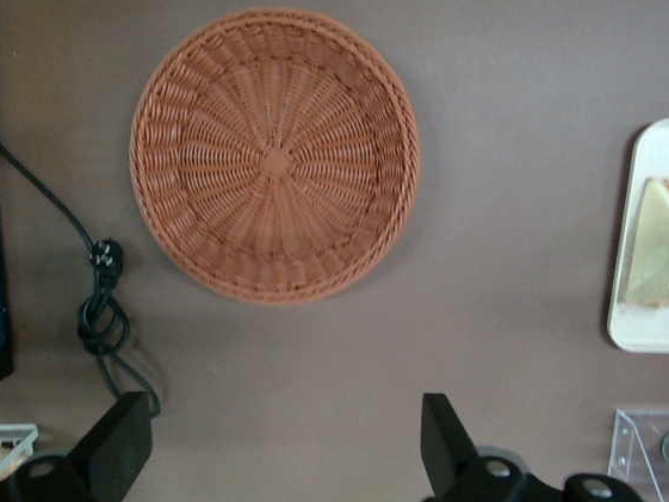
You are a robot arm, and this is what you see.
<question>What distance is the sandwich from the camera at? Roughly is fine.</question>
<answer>Approximately 53 cm.</answer>
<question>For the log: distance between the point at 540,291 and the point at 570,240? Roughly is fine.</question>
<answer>Roughly 7 cm.</answer>
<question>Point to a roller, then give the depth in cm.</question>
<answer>I'd need a view that shows the roller, and this one doesn't.</answer>
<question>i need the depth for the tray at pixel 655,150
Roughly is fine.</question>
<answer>51 cm.</answer>
